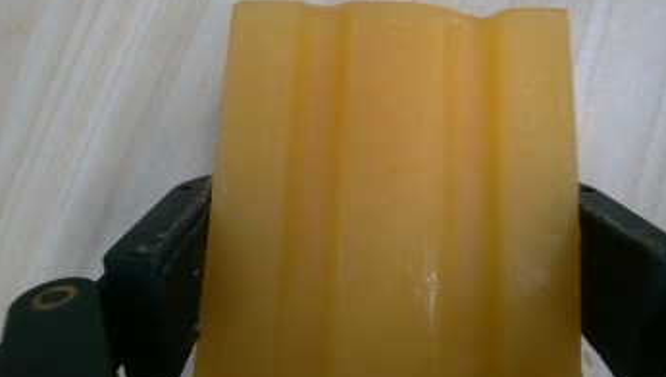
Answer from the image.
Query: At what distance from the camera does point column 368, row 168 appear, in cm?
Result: 7.5 cm.
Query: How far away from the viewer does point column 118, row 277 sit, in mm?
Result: 65 mm.
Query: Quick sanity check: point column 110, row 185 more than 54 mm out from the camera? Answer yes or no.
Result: Yes.
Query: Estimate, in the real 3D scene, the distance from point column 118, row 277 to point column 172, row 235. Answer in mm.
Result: 10 mm.
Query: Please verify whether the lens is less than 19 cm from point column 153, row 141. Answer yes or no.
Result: Yes.
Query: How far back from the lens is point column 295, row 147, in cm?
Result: 7.7 cm.
